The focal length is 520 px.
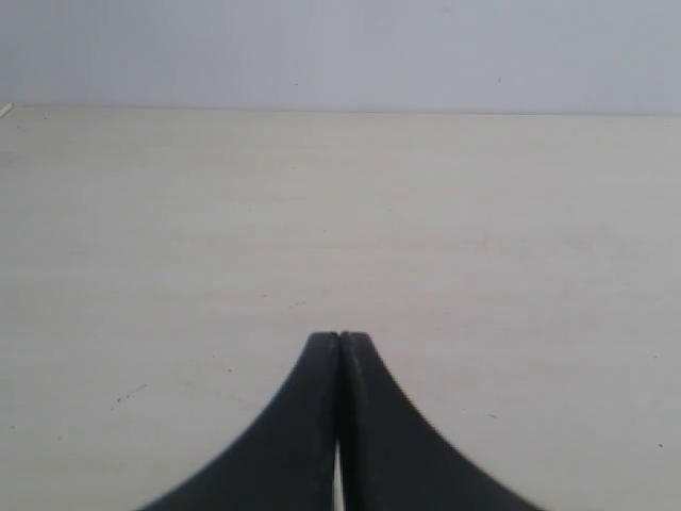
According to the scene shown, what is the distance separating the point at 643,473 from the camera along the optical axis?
0.889 ft

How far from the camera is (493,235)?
0.44 metres

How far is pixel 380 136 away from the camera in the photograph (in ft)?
1.95

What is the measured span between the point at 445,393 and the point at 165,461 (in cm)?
16.0

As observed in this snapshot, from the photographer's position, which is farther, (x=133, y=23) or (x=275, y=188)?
(x=133, y=23)

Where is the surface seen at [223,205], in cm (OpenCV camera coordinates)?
(-10.6, -2.4, 48.2)

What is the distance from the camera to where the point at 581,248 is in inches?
16.79

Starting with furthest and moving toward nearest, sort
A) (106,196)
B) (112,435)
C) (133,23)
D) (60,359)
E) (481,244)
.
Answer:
(133,23) → (106,196) → (481,244) → (60,359) → (112,435)

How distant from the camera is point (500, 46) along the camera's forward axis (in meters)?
0.60

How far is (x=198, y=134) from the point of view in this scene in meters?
0.60

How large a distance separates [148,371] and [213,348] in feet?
0.13

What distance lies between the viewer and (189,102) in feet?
2.13

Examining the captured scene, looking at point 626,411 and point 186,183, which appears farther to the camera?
point 186,183

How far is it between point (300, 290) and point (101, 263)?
0.533 feet

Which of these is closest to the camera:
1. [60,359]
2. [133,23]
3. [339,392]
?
[339,392]

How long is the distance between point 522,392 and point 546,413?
1.7cm

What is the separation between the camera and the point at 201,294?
38.7cm

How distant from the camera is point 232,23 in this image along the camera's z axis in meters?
0.60

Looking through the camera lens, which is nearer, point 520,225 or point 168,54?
point 520,225

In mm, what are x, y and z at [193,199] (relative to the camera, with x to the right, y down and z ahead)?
(-136, -30, 490)

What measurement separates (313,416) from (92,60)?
0.66 metres

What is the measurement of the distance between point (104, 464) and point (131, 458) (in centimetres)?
1.3

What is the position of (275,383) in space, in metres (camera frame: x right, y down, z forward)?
(-0.038, 0.092, 0.317)
